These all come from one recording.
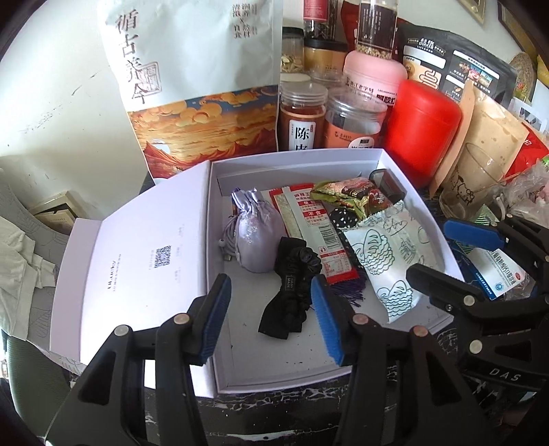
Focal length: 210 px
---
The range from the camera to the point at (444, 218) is 24.8 cm.
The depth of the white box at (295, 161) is 24.9 cm.
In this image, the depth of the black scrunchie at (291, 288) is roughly 17.8 cm.
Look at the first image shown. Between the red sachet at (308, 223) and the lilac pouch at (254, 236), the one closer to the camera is the lilac pouch.
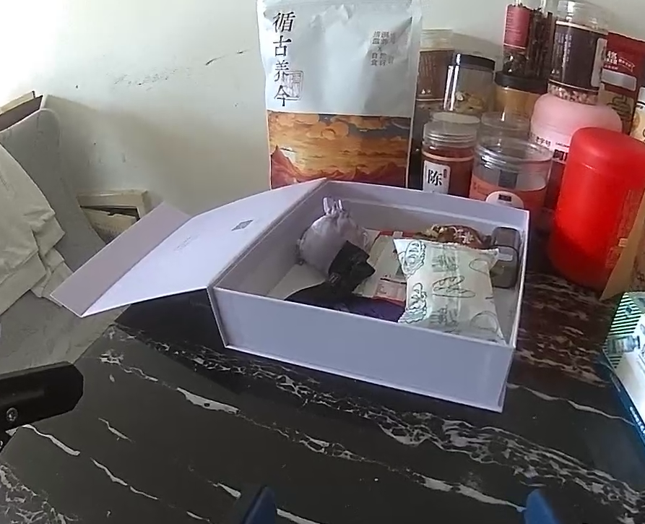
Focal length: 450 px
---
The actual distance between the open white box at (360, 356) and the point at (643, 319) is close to 21.0 cm.
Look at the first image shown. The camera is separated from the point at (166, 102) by 17.4 cm.
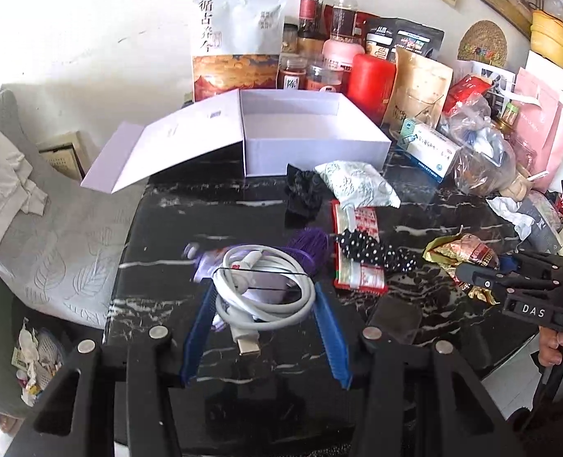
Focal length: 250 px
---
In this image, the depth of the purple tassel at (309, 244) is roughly 27.7 cm.
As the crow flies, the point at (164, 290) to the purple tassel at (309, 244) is 16.0 cm.
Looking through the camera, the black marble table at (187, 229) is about 28.3 cm away.
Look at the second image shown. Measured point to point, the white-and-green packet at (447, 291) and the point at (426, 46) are 40.4 cm apart.
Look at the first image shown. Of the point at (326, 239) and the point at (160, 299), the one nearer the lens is the point at (160, 299).
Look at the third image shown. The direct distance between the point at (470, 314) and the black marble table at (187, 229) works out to 36.0 cm.
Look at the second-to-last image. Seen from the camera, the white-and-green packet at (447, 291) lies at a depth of 31.1 cm.
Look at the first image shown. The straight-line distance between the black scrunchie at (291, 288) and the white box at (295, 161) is 15.0 cm.
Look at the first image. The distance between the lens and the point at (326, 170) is 26.4 cm.
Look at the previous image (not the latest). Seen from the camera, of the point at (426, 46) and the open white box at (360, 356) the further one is the point at (426, 46).
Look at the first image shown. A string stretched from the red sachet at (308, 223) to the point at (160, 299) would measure 16.8 cm.
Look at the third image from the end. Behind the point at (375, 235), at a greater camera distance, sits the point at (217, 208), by 7.2 cm.
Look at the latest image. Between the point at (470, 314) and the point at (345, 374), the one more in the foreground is the point at (345, 374).
